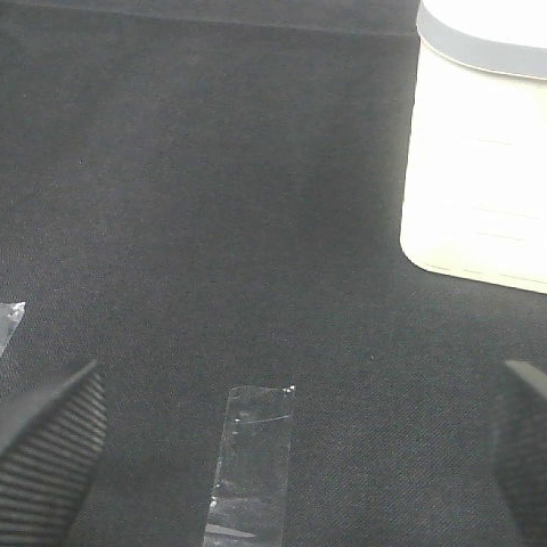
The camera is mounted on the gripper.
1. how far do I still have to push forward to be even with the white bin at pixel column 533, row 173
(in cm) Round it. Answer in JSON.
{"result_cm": 24}
